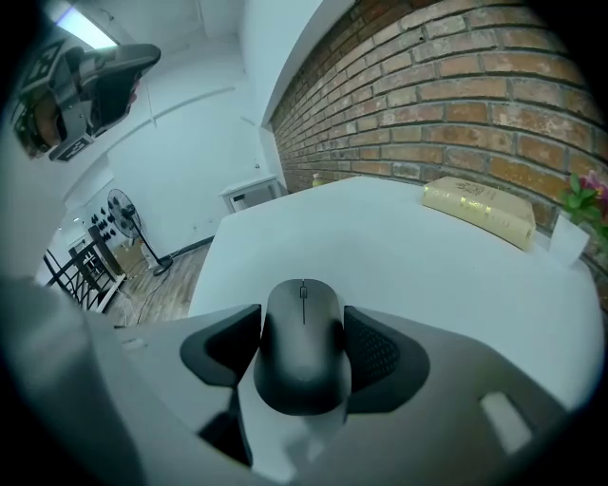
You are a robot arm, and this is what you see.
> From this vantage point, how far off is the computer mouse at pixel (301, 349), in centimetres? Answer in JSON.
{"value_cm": 6.6}
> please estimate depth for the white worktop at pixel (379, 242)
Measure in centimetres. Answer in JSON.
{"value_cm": 19.5}
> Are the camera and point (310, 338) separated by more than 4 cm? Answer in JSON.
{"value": true}
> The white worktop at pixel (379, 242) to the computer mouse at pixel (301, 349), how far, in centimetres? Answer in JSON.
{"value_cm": 17.8}
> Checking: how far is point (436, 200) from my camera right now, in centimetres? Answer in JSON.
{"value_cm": 22.0}
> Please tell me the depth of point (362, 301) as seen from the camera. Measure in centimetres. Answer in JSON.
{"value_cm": 12.7}
